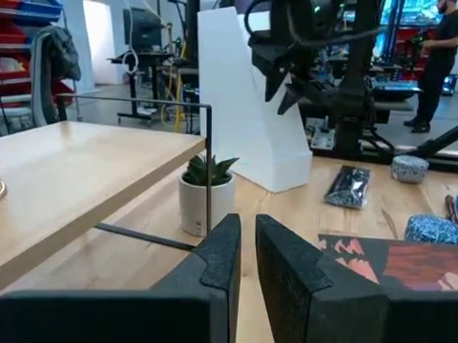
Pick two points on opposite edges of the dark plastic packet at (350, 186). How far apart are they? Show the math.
Physical span ~ 5.8 cm
Opposite edges: (332, 184), (366, 189)
Apparent span = sqrt((366 - 332)**2 + (189 - 184)**2) = 34 px
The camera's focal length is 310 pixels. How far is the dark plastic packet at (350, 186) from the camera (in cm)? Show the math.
Depth = focal length * physical span / apparent span = 310 * 5.8 / 34 = 52.9 cm
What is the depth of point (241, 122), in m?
0.575
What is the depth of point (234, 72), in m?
0.567
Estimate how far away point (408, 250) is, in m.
0.314
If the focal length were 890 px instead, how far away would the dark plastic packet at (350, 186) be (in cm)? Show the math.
Depth = focal length * physical span / apparent span = 890 * 5.8 / 34 = 151.8 cm
